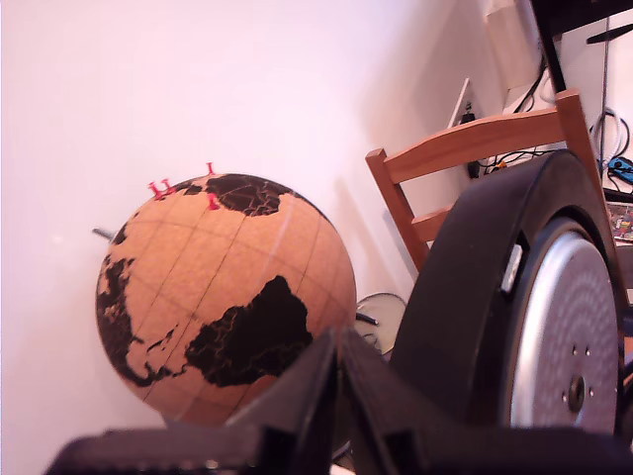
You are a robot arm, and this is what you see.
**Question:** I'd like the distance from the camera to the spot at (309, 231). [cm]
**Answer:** 39.5 centimeters

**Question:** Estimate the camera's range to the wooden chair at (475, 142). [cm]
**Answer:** 74.6 centimeters

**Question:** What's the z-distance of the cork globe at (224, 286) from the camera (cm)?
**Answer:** 33.7 centimeters

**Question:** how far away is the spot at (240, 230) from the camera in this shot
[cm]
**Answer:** 35.5 centimeters

